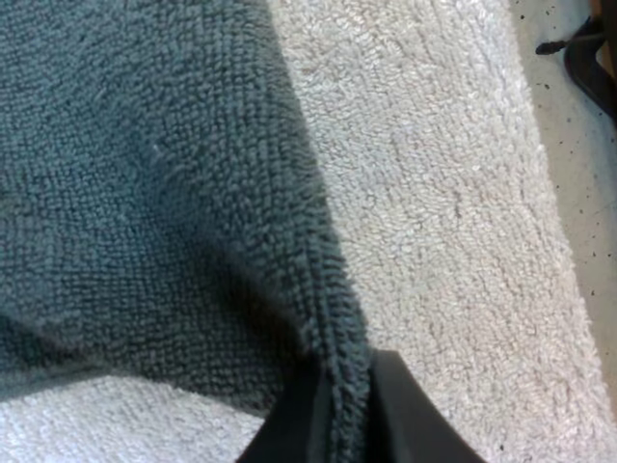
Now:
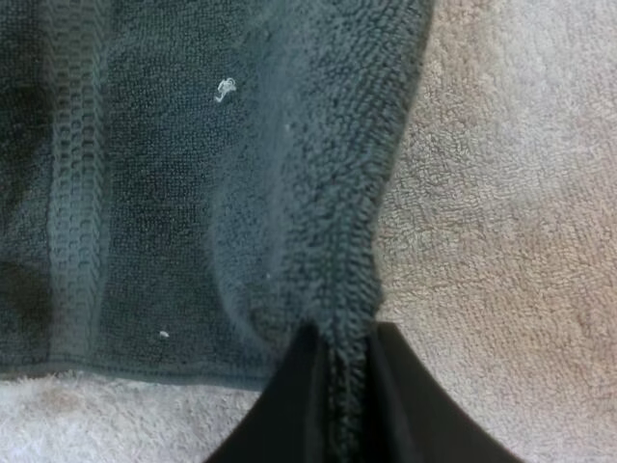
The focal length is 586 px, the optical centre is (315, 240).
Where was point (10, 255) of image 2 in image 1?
out of view
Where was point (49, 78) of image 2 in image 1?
out of view
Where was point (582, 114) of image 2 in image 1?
[325, 34]
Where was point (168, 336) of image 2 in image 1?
out of view
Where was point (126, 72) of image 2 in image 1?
out of view
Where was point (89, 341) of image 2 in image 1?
out of view
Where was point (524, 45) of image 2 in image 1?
out of view
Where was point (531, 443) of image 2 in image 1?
out of view
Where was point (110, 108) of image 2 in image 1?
out of view
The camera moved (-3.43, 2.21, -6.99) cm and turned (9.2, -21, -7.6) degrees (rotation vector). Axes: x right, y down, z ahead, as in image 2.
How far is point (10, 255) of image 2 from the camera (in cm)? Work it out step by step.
Match in image 1: out of view, so can't triangulate
Depth ≈ 16.5 cm
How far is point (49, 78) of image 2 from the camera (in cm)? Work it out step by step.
Match in image 1: out of view, so can't triangulate
Depth ≈ 16.6 cm
